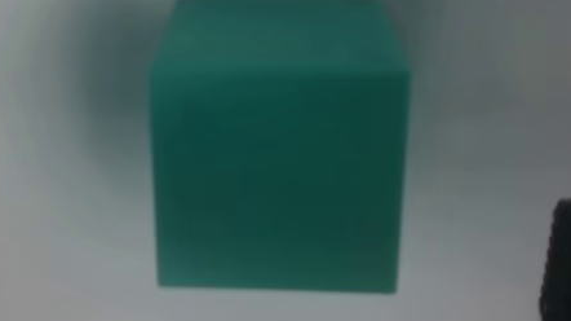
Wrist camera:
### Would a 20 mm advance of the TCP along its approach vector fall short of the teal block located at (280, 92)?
No.

